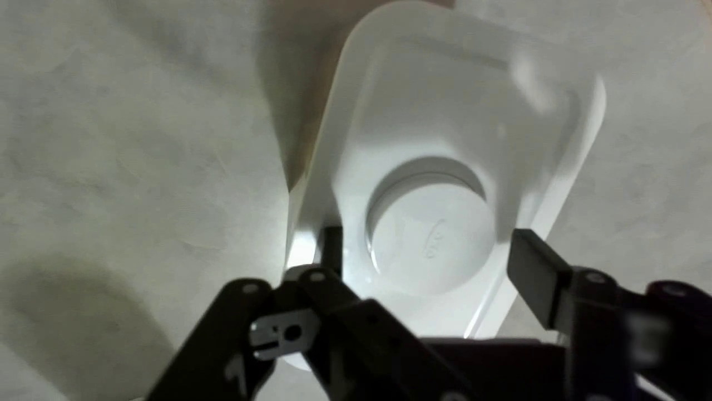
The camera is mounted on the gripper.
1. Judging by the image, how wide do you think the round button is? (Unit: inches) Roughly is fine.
2 inches
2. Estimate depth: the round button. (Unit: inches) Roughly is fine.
6 inches
